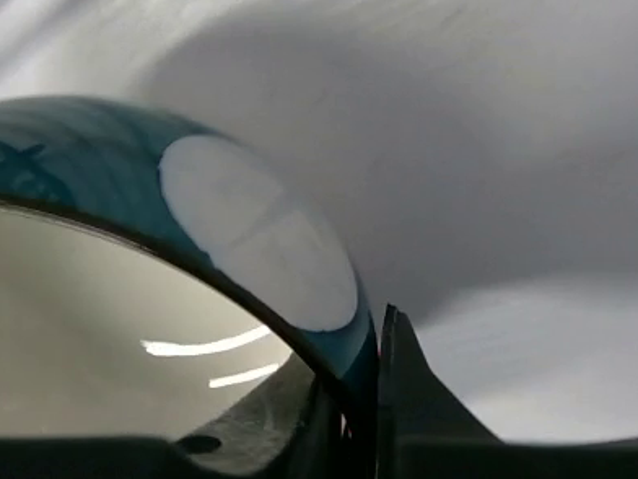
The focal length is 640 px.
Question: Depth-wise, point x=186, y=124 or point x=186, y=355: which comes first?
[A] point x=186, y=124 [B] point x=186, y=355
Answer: [A] point x=186, y=124

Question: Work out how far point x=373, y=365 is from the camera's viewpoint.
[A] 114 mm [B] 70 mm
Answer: [A] 114 mm

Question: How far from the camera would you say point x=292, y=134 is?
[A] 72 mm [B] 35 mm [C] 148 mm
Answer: [C] 148 mm

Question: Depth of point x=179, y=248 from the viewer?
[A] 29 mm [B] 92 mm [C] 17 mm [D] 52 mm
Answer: [B] 92 mm

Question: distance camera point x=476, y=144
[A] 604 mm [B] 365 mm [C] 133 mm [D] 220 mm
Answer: [C] 133 mm

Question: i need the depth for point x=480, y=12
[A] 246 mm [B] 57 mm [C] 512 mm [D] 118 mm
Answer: [D] 118 mm

